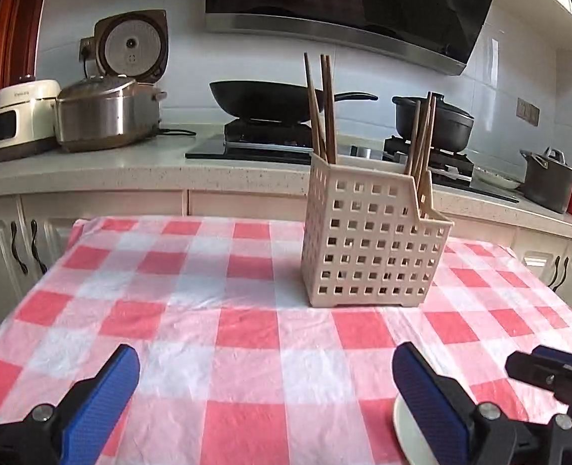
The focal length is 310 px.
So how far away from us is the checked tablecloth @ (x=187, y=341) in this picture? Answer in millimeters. 249 millimeters.
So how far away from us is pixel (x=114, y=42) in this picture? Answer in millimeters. 754 millimeters.
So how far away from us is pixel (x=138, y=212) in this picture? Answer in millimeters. 512 millimeters.
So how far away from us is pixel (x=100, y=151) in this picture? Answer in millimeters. 640 millimeters.
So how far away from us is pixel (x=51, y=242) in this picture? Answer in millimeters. 515 millimeters.
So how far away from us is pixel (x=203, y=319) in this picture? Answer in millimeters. 281 millimeters.
